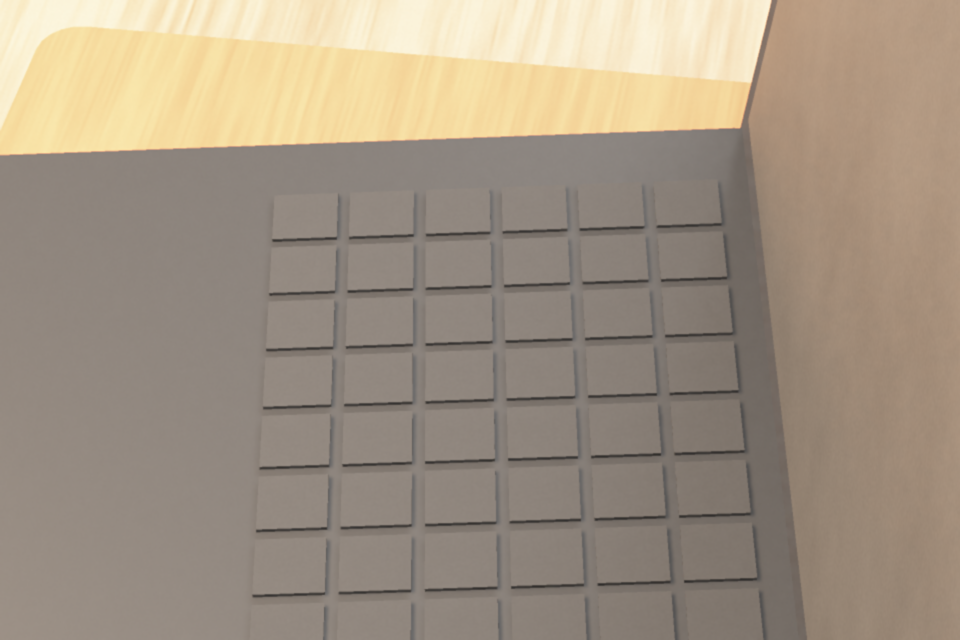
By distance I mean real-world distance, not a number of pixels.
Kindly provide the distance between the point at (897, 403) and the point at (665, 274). Straight-line distance, the point at (897, 403) to the point at (665, 274): 16.1 cm.
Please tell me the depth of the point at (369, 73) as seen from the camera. The point at (369, 73) appears at a camera distance of 80.2 cm.
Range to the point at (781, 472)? The camera is separated from the point at (781, 472) by 67.7 cm.
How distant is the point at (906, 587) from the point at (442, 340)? The actual distance between the point at (442, 340) and the point at (906, 587) is close to 18.8 cm.
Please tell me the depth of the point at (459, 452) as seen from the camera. The point at (459, 452) appears at a camera distance of 68.5 cm.
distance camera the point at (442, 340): The point at (442, 340) sits 71.1 cm from the camera.
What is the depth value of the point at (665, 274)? Measured from the camera, the point at (665, 274) is 72.4 cm away.
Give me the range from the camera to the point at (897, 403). From where the picture was taken, the point at (897, 403) is about 56.9 cm away.
